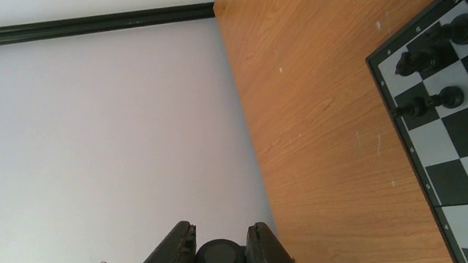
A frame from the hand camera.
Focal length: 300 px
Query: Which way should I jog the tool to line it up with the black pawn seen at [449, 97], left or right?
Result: Right, no doubt.
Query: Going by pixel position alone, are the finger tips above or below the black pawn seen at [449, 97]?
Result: The finger tips appear below the black pawn seen at [449, 97] in the picture.
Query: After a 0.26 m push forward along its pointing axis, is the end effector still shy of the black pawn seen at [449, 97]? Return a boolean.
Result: false
